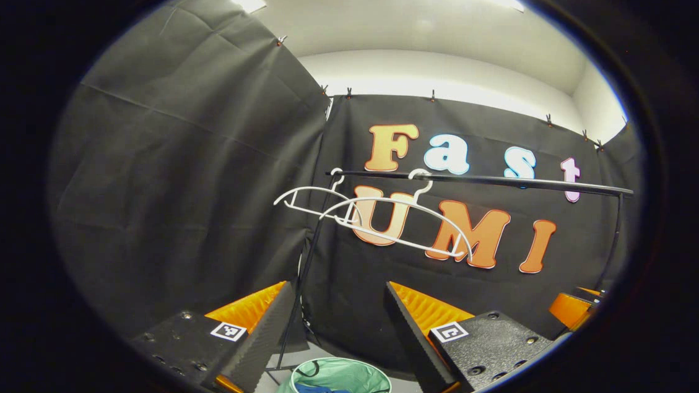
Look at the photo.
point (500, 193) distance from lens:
77.1 centimetres
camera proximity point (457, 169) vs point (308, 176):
point (457, 169)
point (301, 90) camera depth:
92.3 centimetres
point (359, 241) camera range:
104.3 centimetres
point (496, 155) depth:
80.7 centimetres
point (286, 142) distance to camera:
92.1 centimetres
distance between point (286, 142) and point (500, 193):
111.6 centimetres
